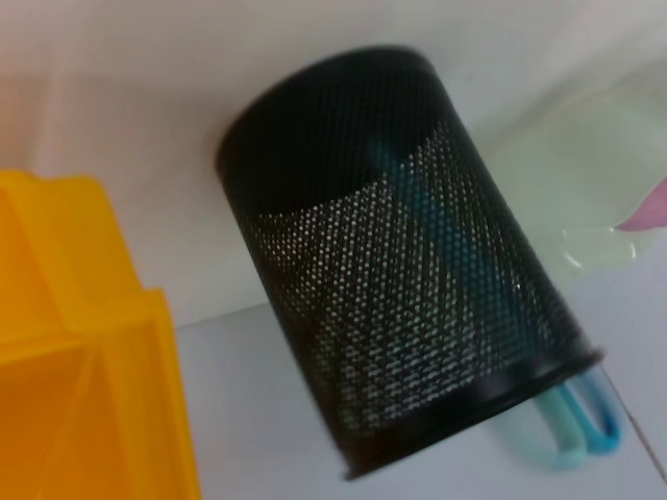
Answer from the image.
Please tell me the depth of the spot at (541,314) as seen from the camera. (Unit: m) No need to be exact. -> Depth: 0.16 m.
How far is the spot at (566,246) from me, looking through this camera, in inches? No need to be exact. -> I'd say 17 in.
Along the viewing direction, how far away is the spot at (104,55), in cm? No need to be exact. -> It's 14 cm away.
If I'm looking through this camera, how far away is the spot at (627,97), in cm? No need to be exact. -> Its depth is about 28 cm.
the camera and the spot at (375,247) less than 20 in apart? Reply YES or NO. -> YES
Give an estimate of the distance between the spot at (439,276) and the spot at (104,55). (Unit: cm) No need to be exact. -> Roughly 9 cm.
